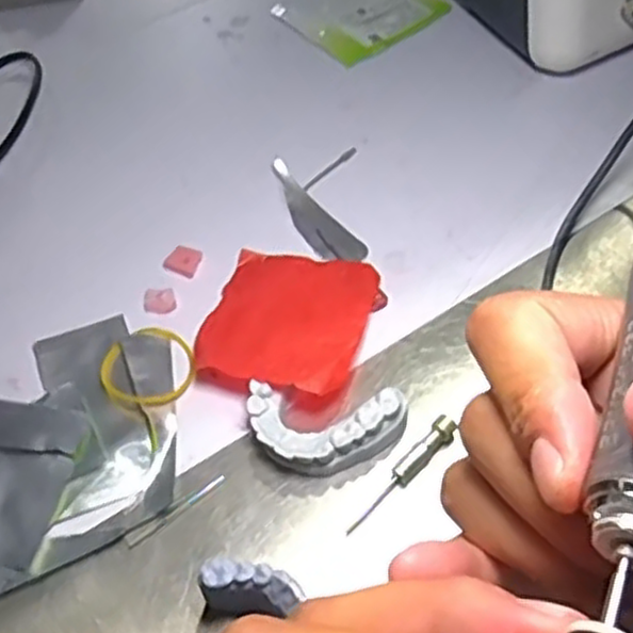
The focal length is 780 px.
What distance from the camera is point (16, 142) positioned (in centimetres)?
43.6

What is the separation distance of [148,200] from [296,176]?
0.263ft

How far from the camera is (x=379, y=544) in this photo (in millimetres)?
292

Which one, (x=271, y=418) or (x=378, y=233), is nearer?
(x=271, y=418)

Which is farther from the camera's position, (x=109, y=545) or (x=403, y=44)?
(x=403, y=44)

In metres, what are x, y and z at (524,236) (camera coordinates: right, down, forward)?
(0.103, -0.040, 0.385)

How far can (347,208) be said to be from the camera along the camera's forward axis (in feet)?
1.32

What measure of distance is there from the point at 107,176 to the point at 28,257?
6.6 centimetres

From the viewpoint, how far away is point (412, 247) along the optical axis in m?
0.39

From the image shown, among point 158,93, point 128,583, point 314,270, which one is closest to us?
point 128,583

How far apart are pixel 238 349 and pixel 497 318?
172 millimetres

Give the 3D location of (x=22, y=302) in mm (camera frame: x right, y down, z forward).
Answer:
(-141, -7, 375)

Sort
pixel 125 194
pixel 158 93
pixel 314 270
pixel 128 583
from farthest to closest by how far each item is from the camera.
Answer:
pixel 158 93 > pixel 125 194 > pixel 314 270 > pixel 128 583

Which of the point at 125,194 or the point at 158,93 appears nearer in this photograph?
the point at 125,194

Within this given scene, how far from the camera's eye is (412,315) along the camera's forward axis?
36.1 cm

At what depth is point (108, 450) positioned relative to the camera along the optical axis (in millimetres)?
324

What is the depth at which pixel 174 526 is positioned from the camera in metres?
0.30

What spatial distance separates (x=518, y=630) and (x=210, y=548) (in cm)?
17.5

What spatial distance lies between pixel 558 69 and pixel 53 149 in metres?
0.29

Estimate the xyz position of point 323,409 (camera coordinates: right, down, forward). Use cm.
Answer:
(0.3, 4.0, 33.3)

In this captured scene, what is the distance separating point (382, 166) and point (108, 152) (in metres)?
0.15

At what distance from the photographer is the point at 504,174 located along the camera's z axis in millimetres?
416

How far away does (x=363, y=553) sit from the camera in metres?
0.29
